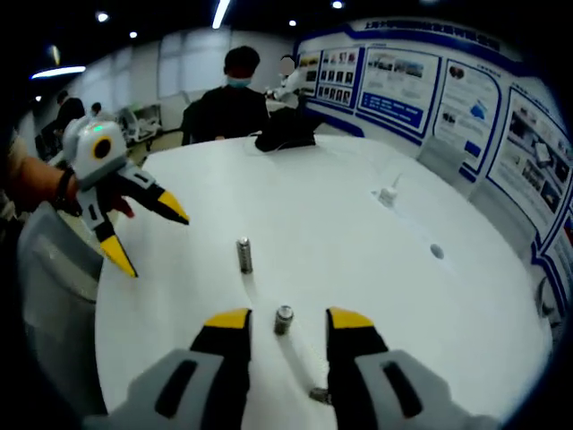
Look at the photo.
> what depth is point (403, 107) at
162.8 cm
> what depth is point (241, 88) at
87.6 cm
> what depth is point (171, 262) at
22.3 cm
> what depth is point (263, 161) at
49.5 cm
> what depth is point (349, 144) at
74.1 cm
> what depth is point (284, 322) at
14.8 cm
